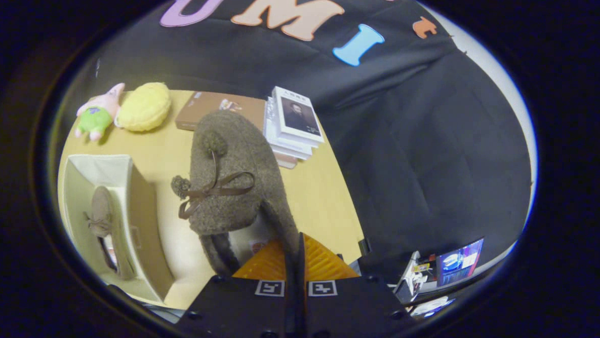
| viewer distance to the spot at pixel (256, 96) | 768 millimetres. |
| the spot at pixel (319, 204) or the spot at pixel (172, 153) in front | The spot at pixel (172, 153). |
| more distant of the spot at pixel (275, 55) / the spot at pixel (215, 100) | The spot at pixel (275, 55). |
| Distance (the spot at pixel (215, 100), the spot at pixel (332, 214)) | 602 millimetres. |
| distance camera to the spot at pixel (429, 225) | 693 millimetres. |
